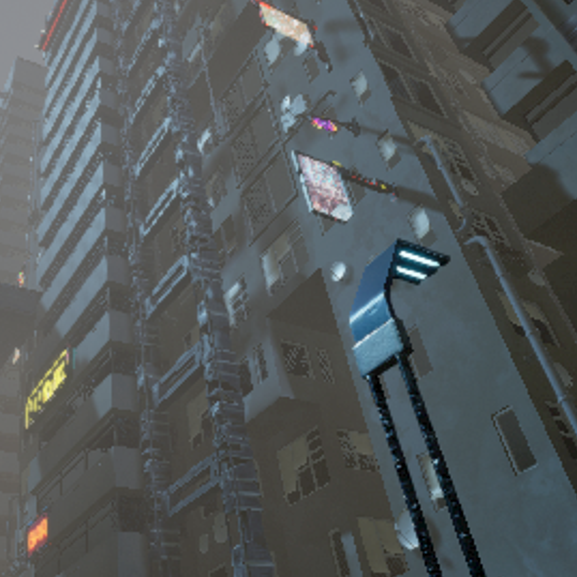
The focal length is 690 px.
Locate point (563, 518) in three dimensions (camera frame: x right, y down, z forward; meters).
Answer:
(5.01, 4.33, 14.70)

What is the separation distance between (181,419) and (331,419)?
677cm

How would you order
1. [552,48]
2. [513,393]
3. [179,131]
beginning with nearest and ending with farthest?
1. [513,393]
2. [552,48]
3. [179,131]

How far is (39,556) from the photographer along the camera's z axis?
2780 cm

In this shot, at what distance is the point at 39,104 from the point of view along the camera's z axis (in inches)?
2816

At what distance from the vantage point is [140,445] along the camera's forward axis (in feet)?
80.3

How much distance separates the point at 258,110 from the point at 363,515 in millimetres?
15495

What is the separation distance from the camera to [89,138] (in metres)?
36.4

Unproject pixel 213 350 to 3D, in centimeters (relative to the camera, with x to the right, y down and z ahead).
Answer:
(-254, 195, 2200)

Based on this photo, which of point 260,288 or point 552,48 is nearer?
point 552,48

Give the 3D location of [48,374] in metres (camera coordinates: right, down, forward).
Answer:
(-11.45, 4.06, 31.15)

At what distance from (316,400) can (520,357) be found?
319 inches

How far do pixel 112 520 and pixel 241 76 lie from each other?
1878cm

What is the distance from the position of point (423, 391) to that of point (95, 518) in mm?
13842

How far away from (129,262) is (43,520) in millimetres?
11466

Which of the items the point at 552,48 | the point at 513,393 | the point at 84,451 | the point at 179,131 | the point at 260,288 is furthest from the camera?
the point at 179,131

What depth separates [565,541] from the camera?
1457cm

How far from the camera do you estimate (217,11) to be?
109ft

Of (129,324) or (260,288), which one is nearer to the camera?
(260,288)

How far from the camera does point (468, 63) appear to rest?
3411cm

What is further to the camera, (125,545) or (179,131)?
(179,131)

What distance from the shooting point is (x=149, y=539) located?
22335 mm

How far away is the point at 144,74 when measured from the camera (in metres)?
39.4
